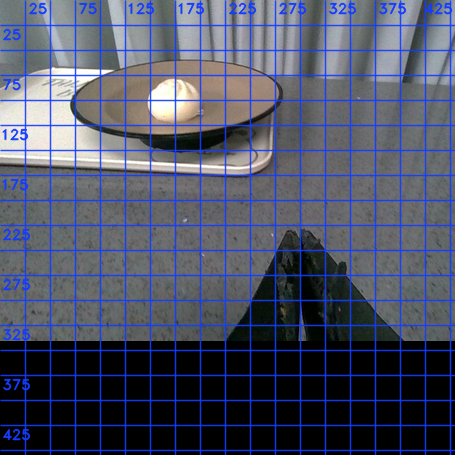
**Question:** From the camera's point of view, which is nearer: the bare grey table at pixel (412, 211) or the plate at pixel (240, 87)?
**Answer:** The bare grey table.

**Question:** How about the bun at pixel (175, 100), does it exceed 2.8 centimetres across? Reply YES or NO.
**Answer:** YES.

